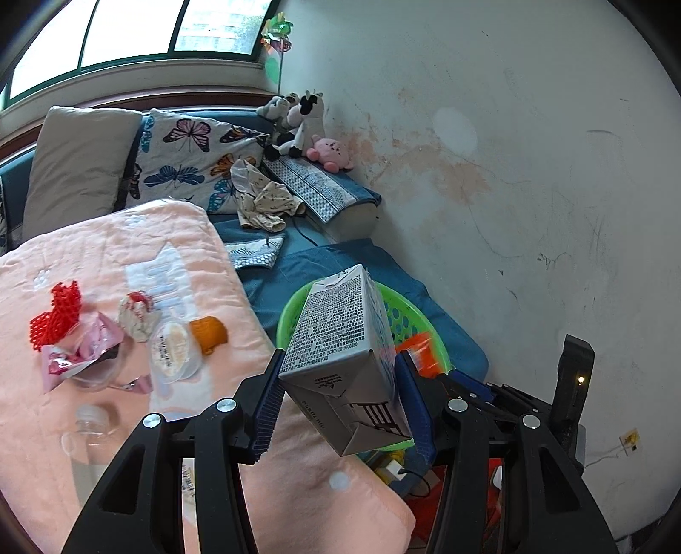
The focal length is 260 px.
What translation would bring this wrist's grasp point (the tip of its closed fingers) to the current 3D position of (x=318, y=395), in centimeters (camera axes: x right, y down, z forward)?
(-0.9, 0.9, -2.7)

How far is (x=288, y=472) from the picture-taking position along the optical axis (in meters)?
0.209

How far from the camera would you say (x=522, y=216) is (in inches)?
26.19

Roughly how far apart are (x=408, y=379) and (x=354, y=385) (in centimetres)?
2.2

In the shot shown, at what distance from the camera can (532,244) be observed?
0.668 m

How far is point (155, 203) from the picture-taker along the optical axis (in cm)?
41.4

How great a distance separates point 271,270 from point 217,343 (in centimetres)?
56.4

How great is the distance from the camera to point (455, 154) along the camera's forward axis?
0.767 m

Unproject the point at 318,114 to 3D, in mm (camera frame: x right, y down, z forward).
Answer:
(-100, -825, 1038)

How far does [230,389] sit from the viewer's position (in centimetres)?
24.9

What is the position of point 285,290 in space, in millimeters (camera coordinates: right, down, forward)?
(-162, 3, 777)

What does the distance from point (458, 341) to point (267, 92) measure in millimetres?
1756

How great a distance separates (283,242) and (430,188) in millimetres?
583

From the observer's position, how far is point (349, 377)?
98 mm

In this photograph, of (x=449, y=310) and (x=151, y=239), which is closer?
(x=151, y=239)

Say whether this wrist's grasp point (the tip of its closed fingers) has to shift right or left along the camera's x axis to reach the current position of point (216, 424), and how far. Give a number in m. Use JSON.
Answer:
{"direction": "left", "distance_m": 0.037}

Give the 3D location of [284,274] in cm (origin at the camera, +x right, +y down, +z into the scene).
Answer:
(-17.2, -4.8, 82.1)

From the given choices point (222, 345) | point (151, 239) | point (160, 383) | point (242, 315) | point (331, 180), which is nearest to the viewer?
point (160, 383)

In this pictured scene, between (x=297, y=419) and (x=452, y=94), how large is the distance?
1.032 meters

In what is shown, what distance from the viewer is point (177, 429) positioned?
0.067 m

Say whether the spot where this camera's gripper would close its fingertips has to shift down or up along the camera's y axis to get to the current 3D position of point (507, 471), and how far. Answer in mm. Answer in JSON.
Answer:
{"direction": "down", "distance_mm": 21}

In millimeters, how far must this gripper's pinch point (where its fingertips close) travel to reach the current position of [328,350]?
30

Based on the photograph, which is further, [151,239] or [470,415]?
[151,239]

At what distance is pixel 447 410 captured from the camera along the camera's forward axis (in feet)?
0.237

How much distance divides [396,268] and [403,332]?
2.047 ft

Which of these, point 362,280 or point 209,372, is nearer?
point 362,280

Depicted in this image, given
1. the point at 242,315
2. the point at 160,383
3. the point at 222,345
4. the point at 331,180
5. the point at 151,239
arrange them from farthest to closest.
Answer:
the point at 331,180, the point at 151,239, the point at 242,315, the point at 222,345, the point at 160,383
